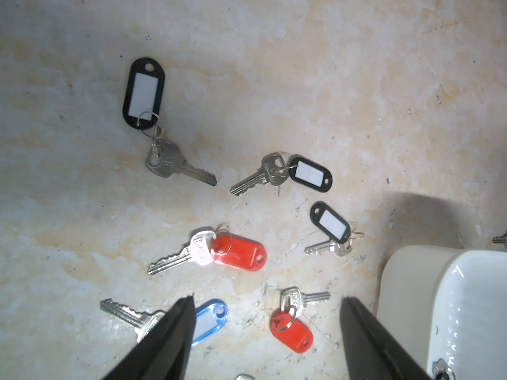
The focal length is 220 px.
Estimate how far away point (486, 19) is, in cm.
30.5
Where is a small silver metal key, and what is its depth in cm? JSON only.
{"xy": [168, 163], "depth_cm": 16.4}
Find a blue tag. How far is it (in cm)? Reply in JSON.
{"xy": [213, 313], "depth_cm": 17.5}
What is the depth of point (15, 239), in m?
0.135
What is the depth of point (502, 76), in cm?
31.9
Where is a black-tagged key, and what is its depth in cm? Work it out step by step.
Location: (327, 220)
Edges: (311, 206), (348, 238)
Size in the image = √((348 - 311)² + (238 - 206)²) = 49 px
Actual size ≈ 4.9 cm
Distance from the camera = focal length · actual size / size in the image = 220 · 4.9 / 49 = 22.0 cm
